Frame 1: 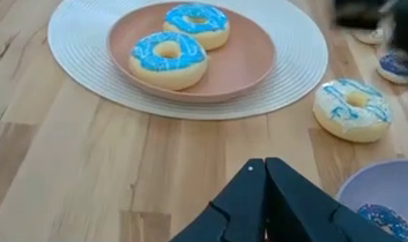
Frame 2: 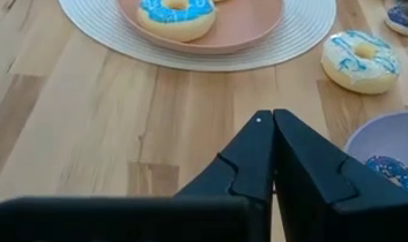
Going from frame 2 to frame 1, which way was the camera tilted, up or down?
up
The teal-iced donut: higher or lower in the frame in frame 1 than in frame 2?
lower
